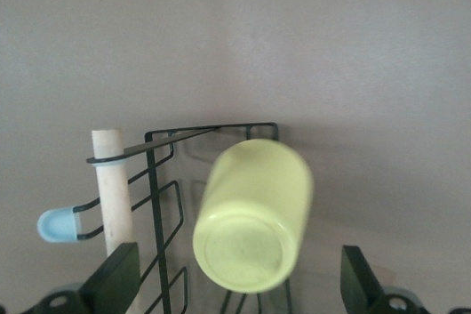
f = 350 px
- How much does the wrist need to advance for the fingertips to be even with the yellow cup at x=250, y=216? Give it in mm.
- About 19 mm
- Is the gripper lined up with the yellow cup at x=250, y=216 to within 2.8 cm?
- Yes
